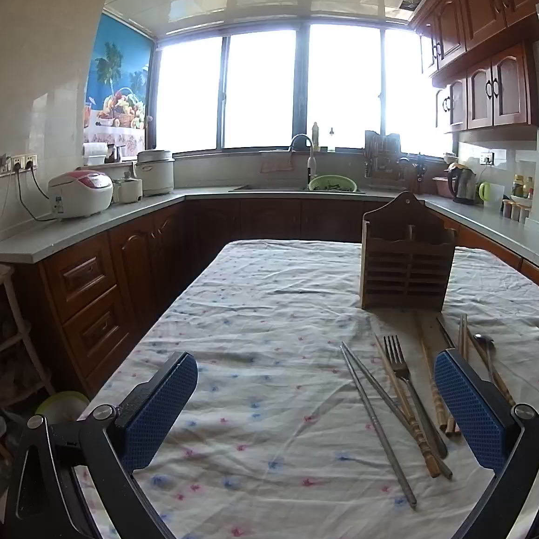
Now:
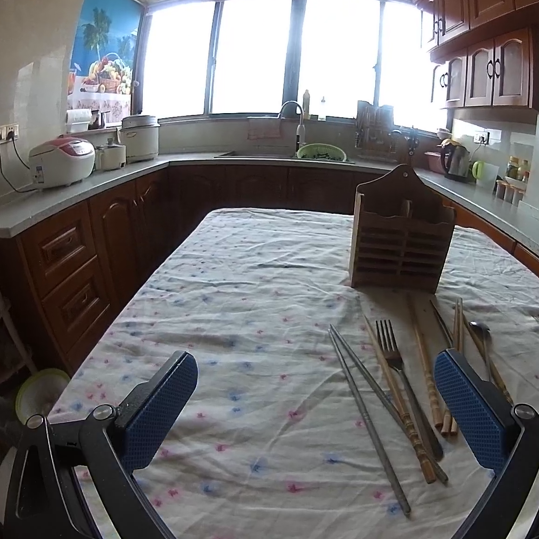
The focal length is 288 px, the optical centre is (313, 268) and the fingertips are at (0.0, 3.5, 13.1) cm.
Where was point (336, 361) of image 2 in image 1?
[347, 374]
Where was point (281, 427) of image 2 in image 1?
[297, 429]
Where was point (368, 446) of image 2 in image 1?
[377, 446]
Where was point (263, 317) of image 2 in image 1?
[280, 336]
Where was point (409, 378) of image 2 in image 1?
[416, 386]
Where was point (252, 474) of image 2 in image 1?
[269, 470]
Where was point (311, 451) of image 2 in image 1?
[324, 450]
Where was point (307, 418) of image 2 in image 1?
[321, 421]
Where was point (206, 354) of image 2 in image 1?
[228, 369]
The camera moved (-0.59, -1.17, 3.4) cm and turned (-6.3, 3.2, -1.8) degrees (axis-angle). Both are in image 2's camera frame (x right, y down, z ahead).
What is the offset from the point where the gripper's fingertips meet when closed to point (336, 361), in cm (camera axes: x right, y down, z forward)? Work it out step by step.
Same point in image 1: (347, 374)
Lens distortion: too large to triangulate
Depth by eye ~ 28.9 cm
Right of the camera ~ 2.3 cm
Down from the camera ~ 9.8 cm
Offset = (right, down, depth) - fingertips = (2.3, 9.8, 28.9) - (0.0, 3.5, 13.1) = (2.3, 6.3, 15.8) cm
Between the fingers? no
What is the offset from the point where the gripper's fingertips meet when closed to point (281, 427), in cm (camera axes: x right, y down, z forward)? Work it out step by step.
Same point in image 1: (297, 429)
Lens distortion: large, but it mostly cancels out here
Corrected for the turn = (297, 429) rotated by (6.3, -3.2, 1.8) degrees = (278, 390)
Disparity in y = 390 - 427 = -37 px
Pixels from centre = 390 - 268 = 122 px
Depth = (focal length * move down - pixels from centre * move ahead) / disparity = (288 * (-1.17) - 122 * 3.4) / (-37) = (-336.96 - 414.8) / (-37) = -751.76 / (-37) = 20.3 cm
Right of the camera ~ -2.5 cm
Down from the camera ~ 12.6 cm
Offset = (right, down, depth) - fingertips = (-2.5, 12.6, 20.3) - (0.0, 3.5, 13.1) = (-2.5, 9.1, 7.2) cm
Between the fingers? no
